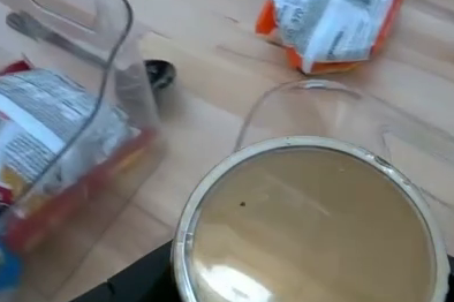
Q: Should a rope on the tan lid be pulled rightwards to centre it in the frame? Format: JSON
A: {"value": "no"}
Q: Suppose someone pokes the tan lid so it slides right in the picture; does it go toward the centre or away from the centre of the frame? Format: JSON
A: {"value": "away from the centre"}
